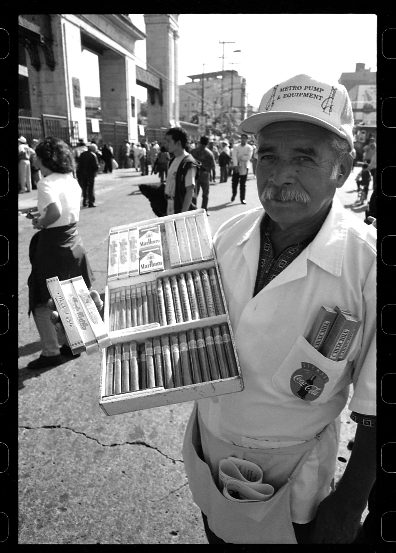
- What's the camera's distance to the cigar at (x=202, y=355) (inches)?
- I'd say 40.5in.
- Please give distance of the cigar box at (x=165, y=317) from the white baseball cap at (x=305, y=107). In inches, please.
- It comes to 20.9in.
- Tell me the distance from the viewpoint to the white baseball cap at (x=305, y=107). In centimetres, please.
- 99.9cm from the camera.
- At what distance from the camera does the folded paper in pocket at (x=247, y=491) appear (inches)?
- It's 42.9in away.
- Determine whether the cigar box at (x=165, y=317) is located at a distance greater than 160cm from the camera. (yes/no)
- No
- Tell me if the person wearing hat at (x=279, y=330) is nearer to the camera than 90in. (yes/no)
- Yes
